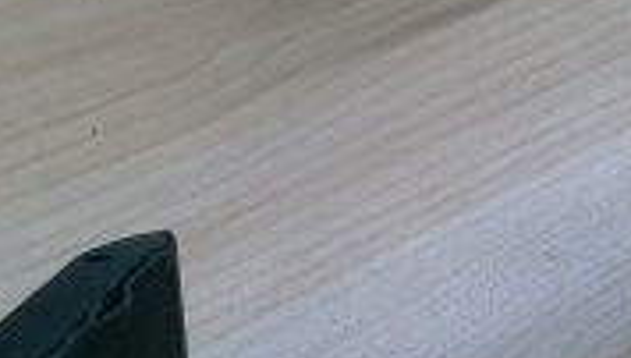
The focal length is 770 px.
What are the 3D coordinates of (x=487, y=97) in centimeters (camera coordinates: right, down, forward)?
(4.2, -2.0, 18.6)

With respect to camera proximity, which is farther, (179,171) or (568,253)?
(179,171)

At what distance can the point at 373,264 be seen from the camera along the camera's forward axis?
6.29 inches

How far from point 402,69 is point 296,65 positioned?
2.7 cm

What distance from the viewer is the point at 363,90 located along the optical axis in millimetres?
192

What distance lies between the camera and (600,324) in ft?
0.477

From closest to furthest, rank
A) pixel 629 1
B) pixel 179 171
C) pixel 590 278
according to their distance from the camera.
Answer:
pixel 590 278, pixel 179 171, pixel 629 1

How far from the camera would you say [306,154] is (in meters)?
0.181

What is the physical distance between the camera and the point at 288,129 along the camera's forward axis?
18.6 cm

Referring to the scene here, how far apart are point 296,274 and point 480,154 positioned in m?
0.051

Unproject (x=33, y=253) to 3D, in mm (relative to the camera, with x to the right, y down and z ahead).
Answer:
(-59, 16, 171)

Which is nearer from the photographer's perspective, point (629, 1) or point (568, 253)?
point (568, 253)

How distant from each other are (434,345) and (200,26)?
11.1cm

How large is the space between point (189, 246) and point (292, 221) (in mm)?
22

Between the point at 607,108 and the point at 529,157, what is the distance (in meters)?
0.025

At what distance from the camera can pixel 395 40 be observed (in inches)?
7.95

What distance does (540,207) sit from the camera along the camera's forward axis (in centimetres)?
16.4

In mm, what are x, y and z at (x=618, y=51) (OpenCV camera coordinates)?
(78, -33, 192)

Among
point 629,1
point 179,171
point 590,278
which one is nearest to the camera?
point 590,278

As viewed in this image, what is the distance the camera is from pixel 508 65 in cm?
19.2

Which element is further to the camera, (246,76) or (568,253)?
(246,76)

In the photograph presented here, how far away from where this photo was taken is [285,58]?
20.2cm
